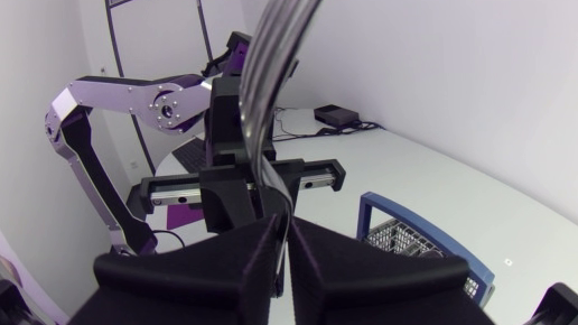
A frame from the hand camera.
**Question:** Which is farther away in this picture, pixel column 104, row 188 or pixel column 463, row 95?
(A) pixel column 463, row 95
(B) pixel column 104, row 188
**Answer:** A

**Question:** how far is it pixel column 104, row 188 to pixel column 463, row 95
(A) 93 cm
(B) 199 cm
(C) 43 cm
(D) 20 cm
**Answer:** A

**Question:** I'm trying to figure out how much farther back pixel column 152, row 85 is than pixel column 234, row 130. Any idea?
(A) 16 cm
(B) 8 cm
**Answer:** B

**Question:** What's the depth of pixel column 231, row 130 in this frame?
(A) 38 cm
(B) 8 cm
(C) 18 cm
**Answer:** C

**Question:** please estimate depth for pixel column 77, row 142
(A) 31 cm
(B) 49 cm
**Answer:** A

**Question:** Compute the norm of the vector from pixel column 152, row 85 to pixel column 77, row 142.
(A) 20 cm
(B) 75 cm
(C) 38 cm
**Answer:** A

